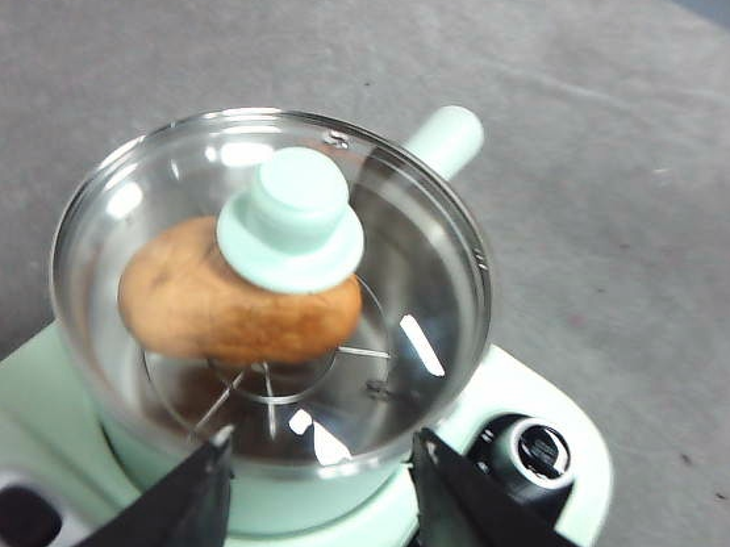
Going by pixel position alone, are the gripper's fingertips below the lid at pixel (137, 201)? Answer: yes
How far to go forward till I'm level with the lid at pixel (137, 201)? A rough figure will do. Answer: 115 millimeters
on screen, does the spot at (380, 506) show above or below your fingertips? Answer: below
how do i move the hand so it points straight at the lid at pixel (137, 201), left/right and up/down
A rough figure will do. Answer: left by 72 millimeters / up by 29 millimeters
